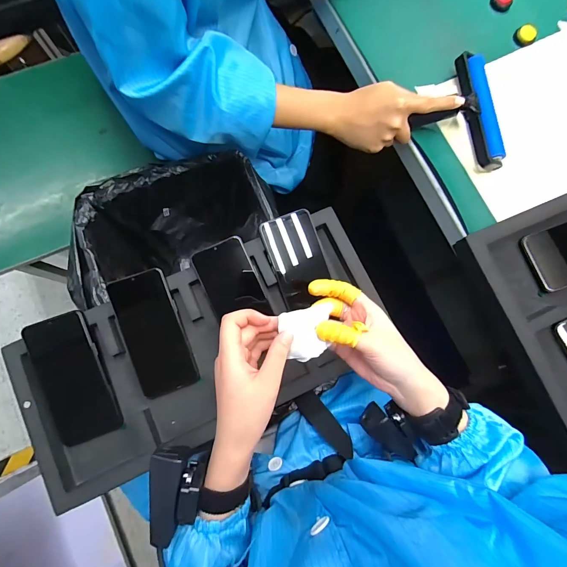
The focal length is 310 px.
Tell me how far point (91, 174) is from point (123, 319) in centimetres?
37.1

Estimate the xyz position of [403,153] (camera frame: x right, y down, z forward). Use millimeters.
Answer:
(178, -193, 469)

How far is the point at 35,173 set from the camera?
0.61 meters

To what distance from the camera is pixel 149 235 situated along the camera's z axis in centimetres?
65.4

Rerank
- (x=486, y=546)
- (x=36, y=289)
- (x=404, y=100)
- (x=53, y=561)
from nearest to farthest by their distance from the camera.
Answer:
(x=486, y=546)
(x=404, y=100)
(x=53, y=561)
(x=36, y=289)

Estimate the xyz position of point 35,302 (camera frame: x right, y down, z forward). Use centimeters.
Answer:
(-84.6, 6.6, 106.3)

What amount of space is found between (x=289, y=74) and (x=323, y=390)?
56.1 cm

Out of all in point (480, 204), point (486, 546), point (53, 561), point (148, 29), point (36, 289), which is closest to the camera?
point (486, 546)

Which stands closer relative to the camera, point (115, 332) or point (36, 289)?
point (115, 332)

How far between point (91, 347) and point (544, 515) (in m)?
0.50

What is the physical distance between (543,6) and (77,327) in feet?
2.82

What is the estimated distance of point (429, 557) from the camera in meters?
0.20

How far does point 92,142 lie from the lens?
0.63 metres

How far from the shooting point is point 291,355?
31.6cm

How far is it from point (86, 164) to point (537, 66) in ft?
2.76

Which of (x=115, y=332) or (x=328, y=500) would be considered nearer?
(x=328, y=500)

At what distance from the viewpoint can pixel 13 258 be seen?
0.59 meters

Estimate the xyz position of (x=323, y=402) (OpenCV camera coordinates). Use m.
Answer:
(0.060, 0.179, 0.472)

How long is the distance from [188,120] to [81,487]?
483 mm

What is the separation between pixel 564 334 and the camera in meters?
0.96

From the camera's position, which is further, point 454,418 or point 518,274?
point 518,274

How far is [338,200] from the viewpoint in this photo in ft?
3.16

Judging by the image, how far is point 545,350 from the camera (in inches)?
14.50
